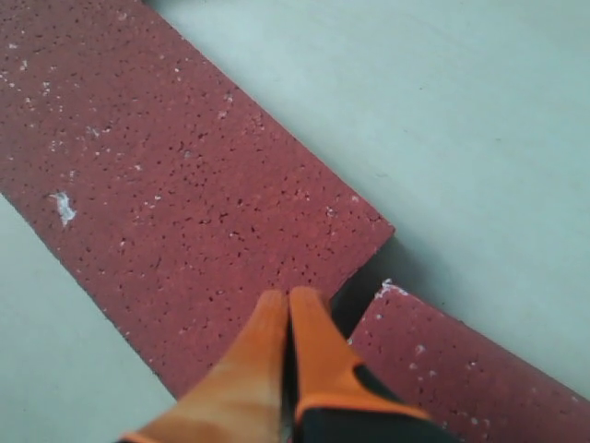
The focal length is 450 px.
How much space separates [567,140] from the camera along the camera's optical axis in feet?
0.737

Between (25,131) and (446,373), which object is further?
(25,131)

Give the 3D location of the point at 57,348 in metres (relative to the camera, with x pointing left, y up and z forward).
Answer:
(0.136, -0.084, 0.265)

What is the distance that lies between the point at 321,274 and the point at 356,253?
0.017 m

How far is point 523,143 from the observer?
229mm

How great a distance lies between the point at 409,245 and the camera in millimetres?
234

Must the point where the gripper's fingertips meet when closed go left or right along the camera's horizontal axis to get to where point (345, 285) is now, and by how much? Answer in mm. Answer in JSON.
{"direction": "right", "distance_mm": 23}

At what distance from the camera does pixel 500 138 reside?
0.759 ft

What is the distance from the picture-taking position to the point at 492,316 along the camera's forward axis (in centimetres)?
22.2

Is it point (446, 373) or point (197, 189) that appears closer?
point (446, 373)

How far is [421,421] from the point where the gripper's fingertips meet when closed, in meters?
0.059

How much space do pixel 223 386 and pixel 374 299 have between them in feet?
0.400

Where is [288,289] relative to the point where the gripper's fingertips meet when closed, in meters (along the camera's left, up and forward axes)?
(0.002, -0.005, 0.073)

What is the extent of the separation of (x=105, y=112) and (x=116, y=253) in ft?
0.227

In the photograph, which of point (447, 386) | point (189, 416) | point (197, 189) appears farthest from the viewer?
point (197, 189)

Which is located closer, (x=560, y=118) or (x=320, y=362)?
(x=320, y=362)

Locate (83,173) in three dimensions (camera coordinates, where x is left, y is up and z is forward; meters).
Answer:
(0.102, 0.014, 0.221)

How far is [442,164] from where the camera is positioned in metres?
0.236

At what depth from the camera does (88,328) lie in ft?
0.864

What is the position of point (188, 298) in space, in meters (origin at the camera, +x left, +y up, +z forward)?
(0.047, -0.043, 0.202)

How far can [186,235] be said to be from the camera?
20.6cm

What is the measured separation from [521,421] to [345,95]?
0.171 meters

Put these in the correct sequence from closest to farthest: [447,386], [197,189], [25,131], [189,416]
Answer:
[189,416], [447,386], [197,189], [25,131]

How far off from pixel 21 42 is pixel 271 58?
131 mm

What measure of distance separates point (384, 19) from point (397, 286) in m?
0.150

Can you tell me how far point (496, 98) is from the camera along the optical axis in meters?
0.234

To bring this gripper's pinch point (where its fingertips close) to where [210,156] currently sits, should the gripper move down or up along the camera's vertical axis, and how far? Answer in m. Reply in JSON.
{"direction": "up", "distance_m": 0.053}
